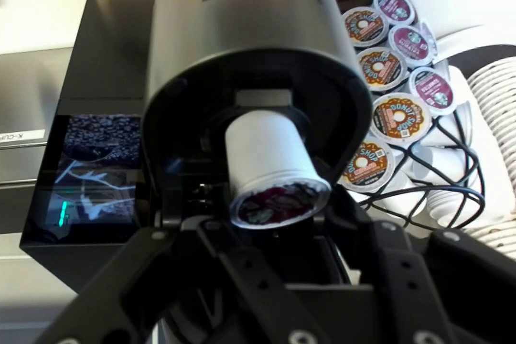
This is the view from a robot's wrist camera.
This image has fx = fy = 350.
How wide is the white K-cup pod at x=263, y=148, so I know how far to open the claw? 4 centimetres.
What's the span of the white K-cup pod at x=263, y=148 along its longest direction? 5 centimetres.
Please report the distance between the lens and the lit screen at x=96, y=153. 26 centimetres.
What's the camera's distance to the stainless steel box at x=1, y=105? 43 centimetres.
